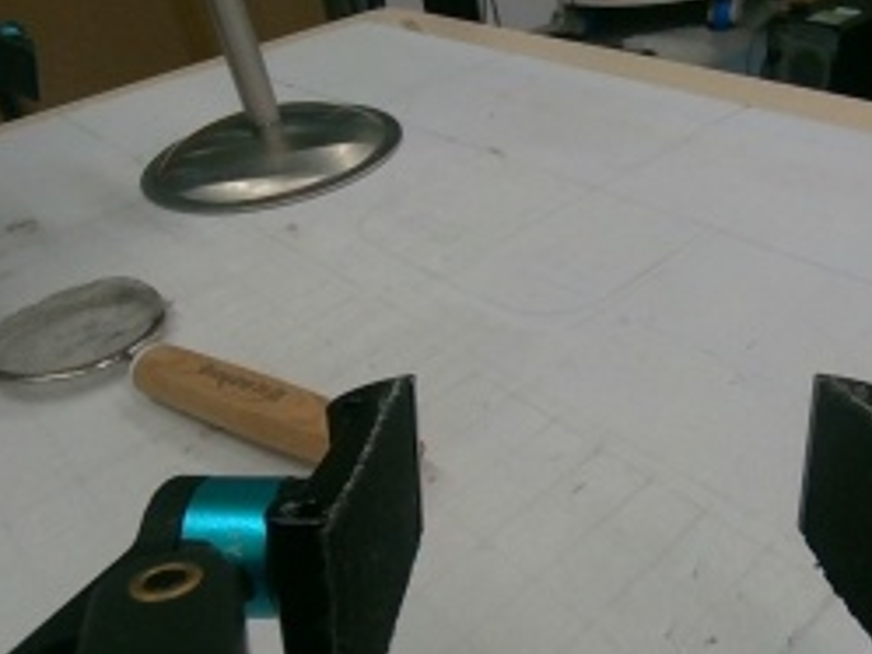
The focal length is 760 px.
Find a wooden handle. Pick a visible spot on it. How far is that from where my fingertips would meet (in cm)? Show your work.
Where the fingertips would meet: pixel (595, 463), depth ≈ 11.2 cm
Wooden handle: pixel (250, 403), depth ≈ 23.6 cm
Ahead = object depth - fingertip depth = 23.6 - 11.2 = 12.4 cm
Right of the fingertips ≈ -9.7 cm
Down from the fingertips ≈ -0.9 cm
Straight-line distance = sqrt(ahead^2 + right^2 + down^2) = sqrt(12.4^2 + (-9.7)^2 + (-0.9)^2) = 15.8 cm
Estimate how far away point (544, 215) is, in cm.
35.1
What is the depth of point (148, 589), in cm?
6.7
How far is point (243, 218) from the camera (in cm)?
38.1
